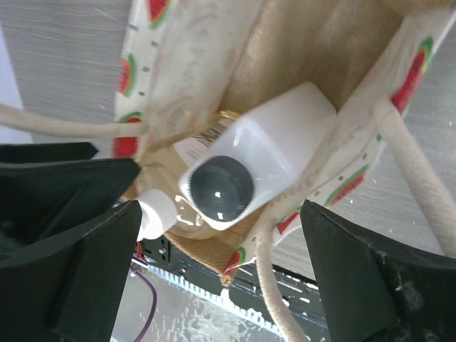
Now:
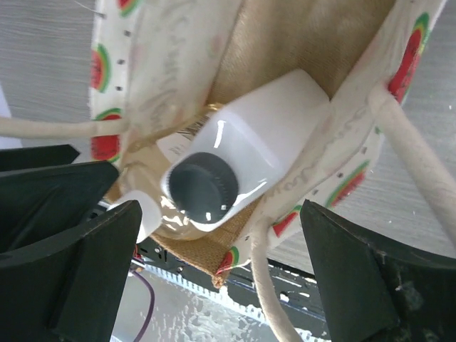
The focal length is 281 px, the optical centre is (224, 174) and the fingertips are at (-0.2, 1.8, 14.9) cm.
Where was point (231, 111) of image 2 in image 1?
[249, 119]
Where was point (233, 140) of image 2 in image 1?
[251, 145]
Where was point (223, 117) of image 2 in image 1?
[242, 125]
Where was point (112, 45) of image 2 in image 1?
[140, 54]
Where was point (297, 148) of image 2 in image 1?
[308, 156]
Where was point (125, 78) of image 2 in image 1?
[148, 84]
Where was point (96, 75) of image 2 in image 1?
[123, 81]
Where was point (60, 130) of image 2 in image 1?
[88, 129]
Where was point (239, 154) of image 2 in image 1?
[256, 159]
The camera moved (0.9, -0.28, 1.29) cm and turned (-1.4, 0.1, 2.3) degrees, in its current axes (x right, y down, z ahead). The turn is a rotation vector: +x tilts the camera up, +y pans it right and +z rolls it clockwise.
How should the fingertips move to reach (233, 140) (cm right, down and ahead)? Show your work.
Match in image 1: (251, 145)
Lens distortion: small
Without the rotation = (251, 145) rotated by (1.4, -0.1, -2.3) degrees = (249, 137)
Shift in x = 249 - 233 = 16 px
Pixels from centre = 249 - 224 = 25 px
Depth = (focal length * move right - pixels from centre * move ahead) / shift = (281 * 0.9 - 25 * 1.29) / 16 = (252.9 - 32.25) / 16 = 220.65 / 16 = 13.8 cm
Right of the camera = (x - centre x) * depth / focal length = (233 - 224) * 13.8 / 281 = 0.4 cm
Down from the camera = (y - centre y) * depth / focal length = (140 - 174) * 13.8 / 281 = -1.7 cm
Offset = (right, down, depth) - fingertips = (0.4, -1.7, 13.8) - (-0.2, 1.8, 14.9) = (0.6, -3.5, -1.1) cm
Between the fingers? no
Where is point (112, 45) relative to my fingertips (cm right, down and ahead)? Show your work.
Match in image 1: (140, 54)
Lens distortion: small
Without the rotation = (140, 54) rotated by (1.4, -0.1, -2.3) degrees = (134, 49)
Shift in x = 134 - 112 = 22 px
Pixels from centre = 134 - 224 = -90 px
Depth = (focal length * move right - pixels from centre * move ahead) / shift = (281 * 0.9 - (-90) * 1.29) / 22 = (252.9 - (-116.1)) / 22 = 369 / 22 = 16.8 cm
Right of the camera = (x - centre x) * depth / focal length = (112 - 224) * 16.8 / 281 = -6.7 cm
Down from the camera = (y - centre y) * depth / focal length = (45 - 174) * 16.8 / 281 = -7.7 cm
Offset = (right, down, depth) - fingertips = (-6.7, -7.7, 16.8) - (-0.2, 1.8, 14.9) = (-6.5, -9.5, 1.9) cm
Between the fingers? no
